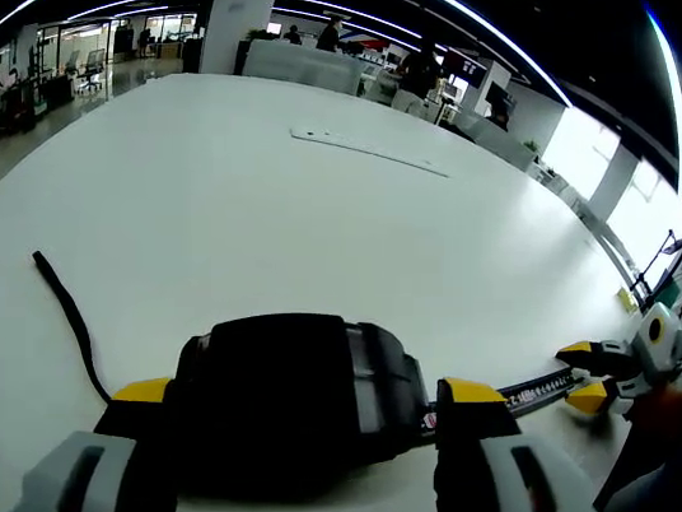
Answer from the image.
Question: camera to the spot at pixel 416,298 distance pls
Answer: 20.3 centimeters

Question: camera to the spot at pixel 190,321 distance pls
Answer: 13.2 centimeters

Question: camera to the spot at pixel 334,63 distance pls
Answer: 83.1 centimeters

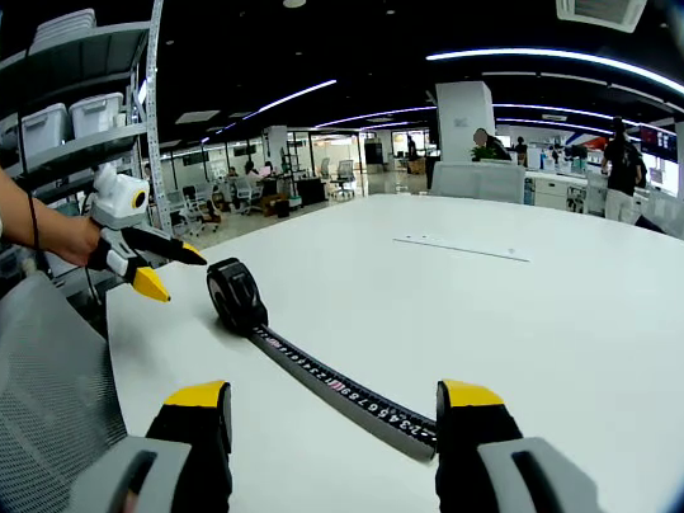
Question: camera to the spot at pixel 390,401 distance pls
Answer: 18.1 centimeters

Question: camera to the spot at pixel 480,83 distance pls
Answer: 402.0 centimeters

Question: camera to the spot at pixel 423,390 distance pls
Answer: 20.1 centimeters

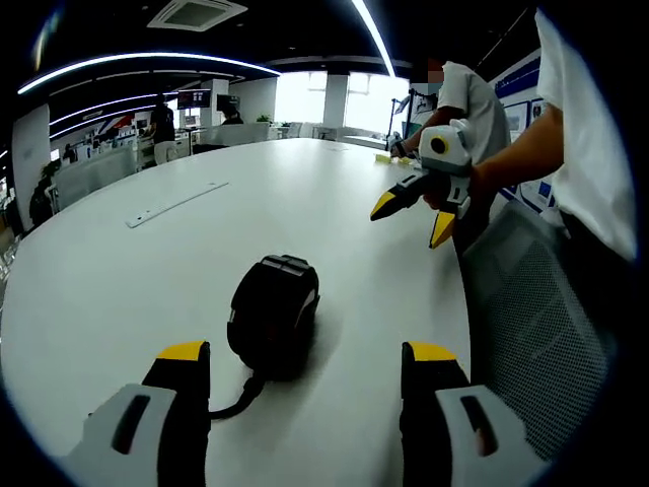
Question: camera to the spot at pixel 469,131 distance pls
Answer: 20.5 centimeters

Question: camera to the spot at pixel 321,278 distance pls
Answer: 25.7 centimeters

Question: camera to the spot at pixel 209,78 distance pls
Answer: 446.7 centimeters

